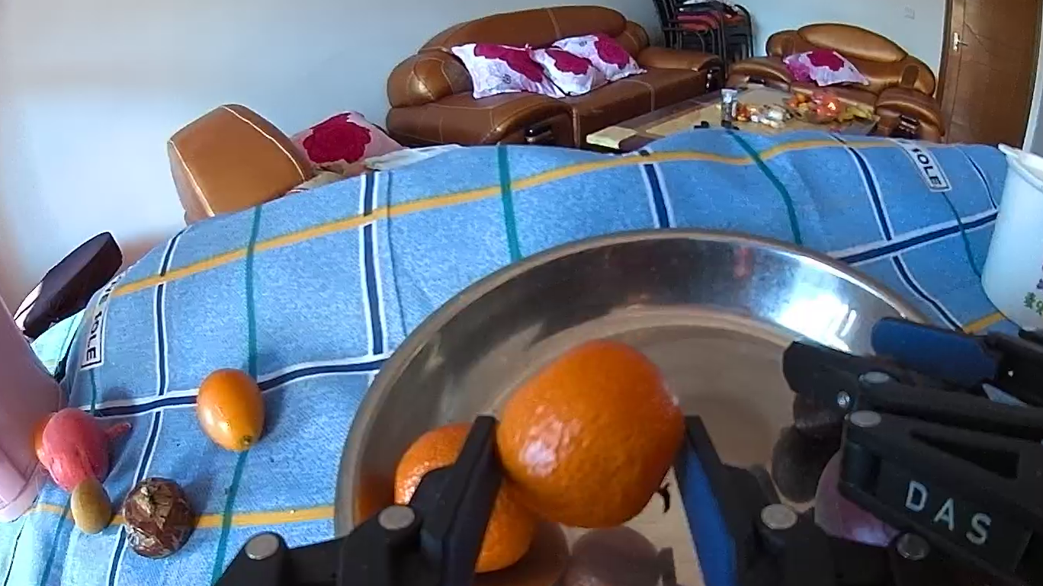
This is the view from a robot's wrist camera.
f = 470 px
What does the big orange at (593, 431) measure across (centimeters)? 4.0
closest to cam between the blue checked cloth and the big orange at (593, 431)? big orange
